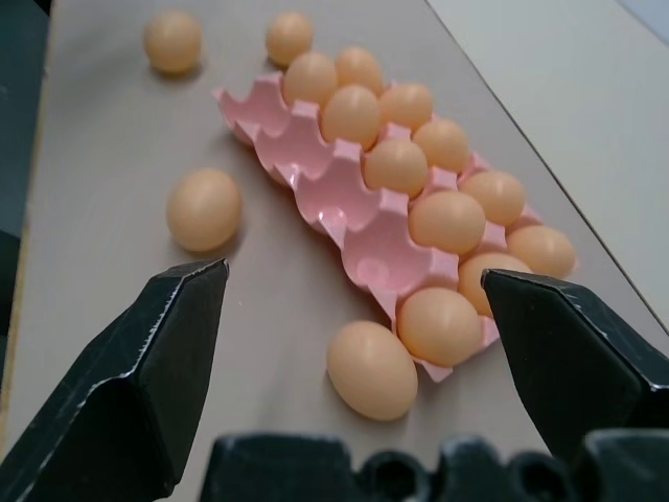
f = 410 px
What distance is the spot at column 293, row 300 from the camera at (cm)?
about 22.6 cm

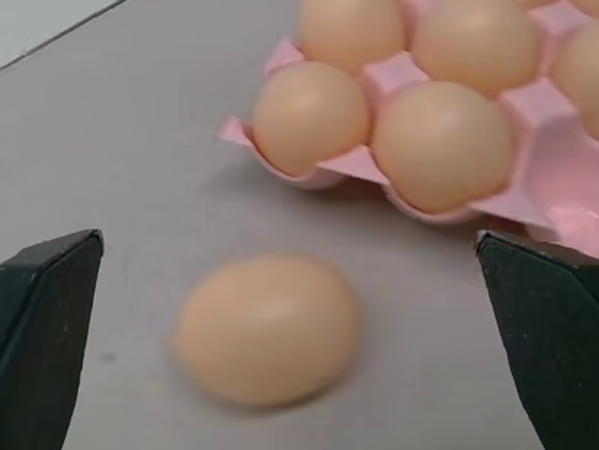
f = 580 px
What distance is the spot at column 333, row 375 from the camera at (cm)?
about 14.7 cm

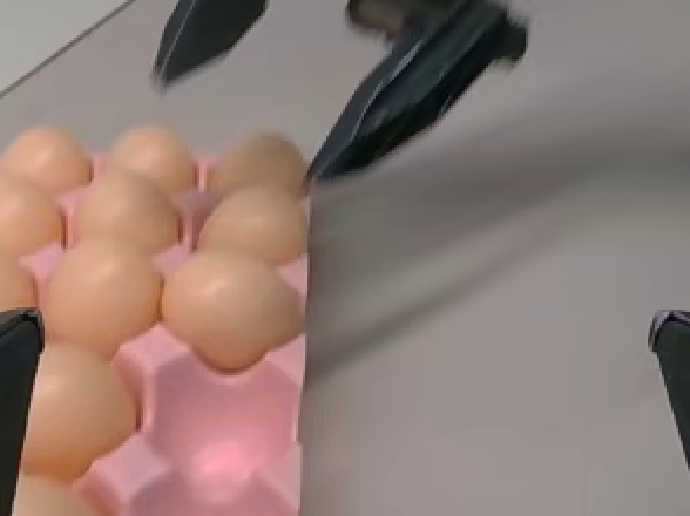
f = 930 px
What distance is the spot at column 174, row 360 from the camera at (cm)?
about 27.3 cm

